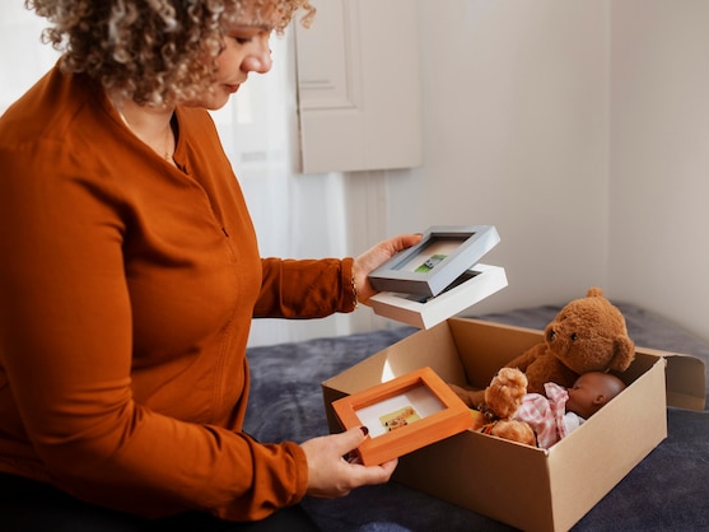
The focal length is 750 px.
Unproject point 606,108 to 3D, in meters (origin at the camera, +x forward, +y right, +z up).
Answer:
(1.84, 0.63, 0.39)

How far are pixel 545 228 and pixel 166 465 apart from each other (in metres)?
1.36

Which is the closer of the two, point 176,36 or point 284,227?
point 176,36

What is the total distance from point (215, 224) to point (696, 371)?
0.82 m

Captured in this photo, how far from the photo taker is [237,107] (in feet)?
5.26

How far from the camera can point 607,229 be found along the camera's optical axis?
6.24 ft

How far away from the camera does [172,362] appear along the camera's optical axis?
0.85m

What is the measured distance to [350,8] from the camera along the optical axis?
63.9 inches

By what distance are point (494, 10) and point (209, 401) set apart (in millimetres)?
1243

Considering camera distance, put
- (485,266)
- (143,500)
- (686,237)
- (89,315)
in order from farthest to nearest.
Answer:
(686,237) → (485,266) → (143,500) → (89,315)

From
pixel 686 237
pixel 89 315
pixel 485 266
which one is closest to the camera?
pixel 89 315

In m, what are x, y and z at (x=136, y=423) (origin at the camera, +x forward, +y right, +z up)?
(0.76, -0.22, -0.16)

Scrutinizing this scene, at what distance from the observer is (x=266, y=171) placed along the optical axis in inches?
65.4

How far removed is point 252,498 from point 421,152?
113cm

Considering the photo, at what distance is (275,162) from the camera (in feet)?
5.44

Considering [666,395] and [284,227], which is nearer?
[666,395]

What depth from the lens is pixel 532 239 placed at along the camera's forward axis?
1.90 meters

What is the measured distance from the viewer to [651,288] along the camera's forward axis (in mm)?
1749

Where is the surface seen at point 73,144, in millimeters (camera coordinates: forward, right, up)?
(720, -268, 116)

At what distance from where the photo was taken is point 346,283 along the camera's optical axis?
114cm

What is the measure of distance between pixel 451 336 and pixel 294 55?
70cm

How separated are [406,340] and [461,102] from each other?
2.38ft

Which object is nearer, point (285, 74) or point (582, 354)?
point (582, 354)
